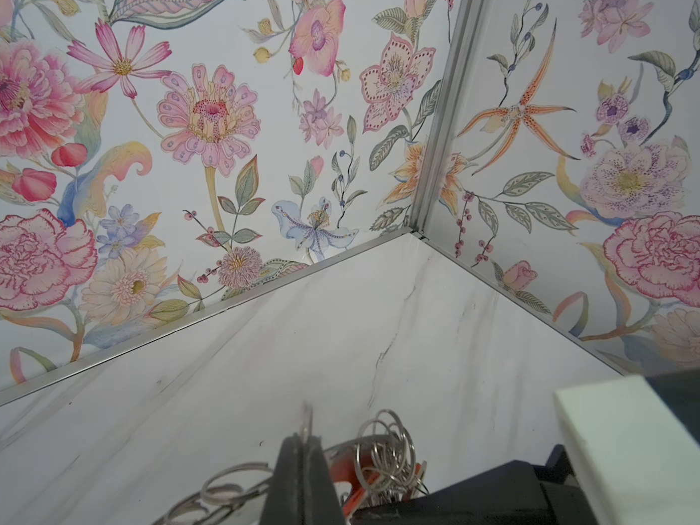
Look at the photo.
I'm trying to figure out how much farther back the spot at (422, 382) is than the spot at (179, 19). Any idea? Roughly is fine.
by 14 centimetres
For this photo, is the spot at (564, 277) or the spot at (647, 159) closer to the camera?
The spot at (647, 159) is nearer the lens.
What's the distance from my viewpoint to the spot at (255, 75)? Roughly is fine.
Roughly 48 centimetres from the viewpoint.
